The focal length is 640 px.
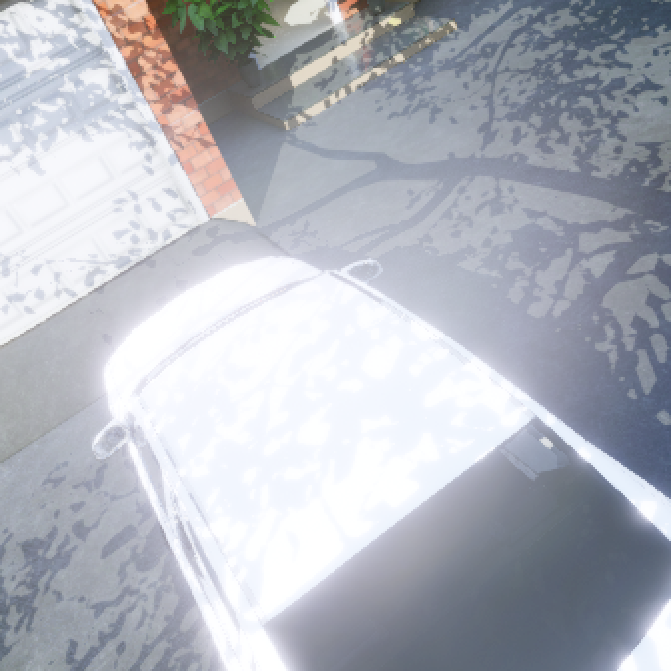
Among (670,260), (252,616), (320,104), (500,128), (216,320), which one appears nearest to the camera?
(252,616)

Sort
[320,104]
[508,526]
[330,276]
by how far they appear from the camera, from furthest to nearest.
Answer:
[320,104] → [330,276] → [508,526]

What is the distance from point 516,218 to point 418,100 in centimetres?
332

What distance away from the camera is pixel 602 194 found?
17.7 ft

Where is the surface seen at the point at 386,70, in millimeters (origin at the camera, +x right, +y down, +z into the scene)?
(720, -3713, 9417)

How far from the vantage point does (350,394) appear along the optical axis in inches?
96.5

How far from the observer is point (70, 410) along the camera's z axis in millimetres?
5690

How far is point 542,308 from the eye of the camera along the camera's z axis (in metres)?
4.61

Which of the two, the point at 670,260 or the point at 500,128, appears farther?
the point at 500,128

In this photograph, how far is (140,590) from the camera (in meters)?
3.92

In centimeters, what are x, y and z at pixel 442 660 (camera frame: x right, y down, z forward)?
(34, 105, 198)

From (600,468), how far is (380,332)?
1.01m

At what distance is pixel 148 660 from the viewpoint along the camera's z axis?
352cm

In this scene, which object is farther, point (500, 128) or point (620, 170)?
point (500, 128)

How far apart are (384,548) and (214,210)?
4.87m

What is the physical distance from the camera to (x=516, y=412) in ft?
7.35

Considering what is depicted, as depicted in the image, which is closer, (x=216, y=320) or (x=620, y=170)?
(x=216, y=320)

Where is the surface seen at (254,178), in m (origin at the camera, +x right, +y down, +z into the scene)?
(-1.02, -1.94, 8.22)

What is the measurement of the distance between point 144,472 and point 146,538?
1.19 meters

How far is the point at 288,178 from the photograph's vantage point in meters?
7.85

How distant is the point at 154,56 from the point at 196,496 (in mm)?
4992

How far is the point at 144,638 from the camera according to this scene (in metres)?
3.64

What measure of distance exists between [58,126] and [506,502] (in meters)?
5.24
